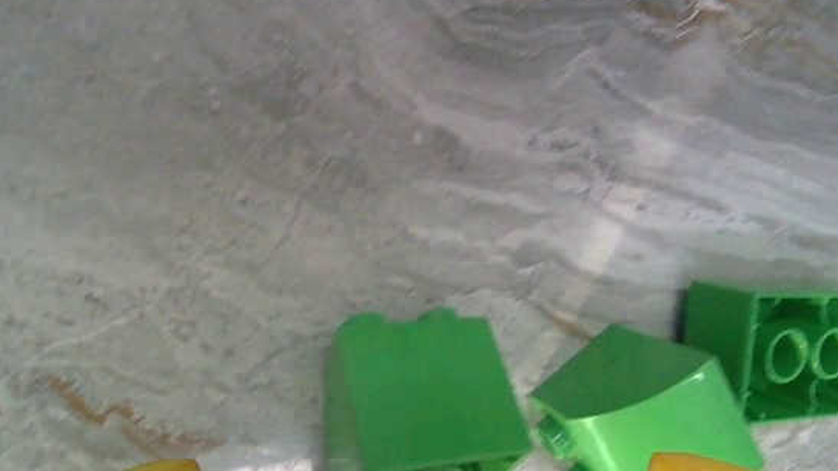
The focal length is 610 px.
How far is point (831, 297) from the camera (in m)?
0.143
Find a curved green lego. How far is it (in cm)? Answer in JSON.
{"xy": [636, 408], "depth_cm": 12.3}
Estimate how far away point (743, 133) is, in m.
0.157
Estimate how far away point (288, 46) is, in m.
0.115
